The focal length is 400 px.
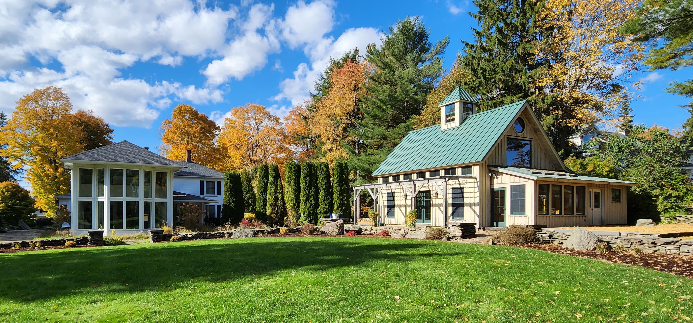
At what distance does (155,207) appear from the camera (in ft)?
75.1

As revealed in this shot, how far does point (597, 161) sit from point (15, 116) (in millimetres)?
37149

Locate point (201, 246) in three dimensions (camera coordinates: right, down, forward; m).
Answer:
(-4.63, 2.72, 12.78)

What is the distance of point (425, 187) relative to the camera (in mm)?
20156

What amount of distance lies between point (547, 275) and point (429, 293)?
2.88 metres

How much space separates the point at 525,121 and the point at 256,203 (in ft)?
53.9

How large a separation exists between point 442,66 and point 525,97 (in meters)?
9.97

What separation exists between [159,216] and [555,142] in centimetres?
2567

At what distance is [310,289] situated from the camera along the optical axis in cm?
678

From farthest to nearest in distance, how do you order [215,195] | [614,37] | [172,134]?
[172,134]
[215,195]
[614,37]

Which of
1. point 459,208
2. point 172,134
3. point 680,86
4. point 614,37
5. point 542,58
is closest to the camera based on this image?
point 680,86

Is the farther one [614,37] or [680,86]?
[614,37]

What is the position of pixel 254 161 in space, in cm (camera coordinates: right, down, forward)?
(-891, -2, 3859)

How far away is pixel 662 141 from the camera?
1983 cm

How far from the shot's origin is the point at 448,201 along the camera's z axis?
19.2m

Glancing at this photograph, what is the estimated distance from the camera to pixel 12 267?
8.94 metres

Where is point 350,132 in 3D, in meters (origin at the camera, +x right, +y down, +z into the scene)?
(0.35, -2.57, 35.16)

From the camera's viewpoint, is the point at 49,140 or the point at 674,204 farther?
the point at 49,140

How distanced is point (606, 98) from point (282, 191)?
20447 millimetres

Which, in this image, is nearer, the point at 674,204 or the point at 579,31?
the point at 674,204

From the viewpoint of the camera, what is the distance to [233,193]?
80.5 ft

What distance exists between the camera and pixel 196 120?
128 feet

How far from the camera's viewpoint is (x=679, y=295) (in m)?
6.45
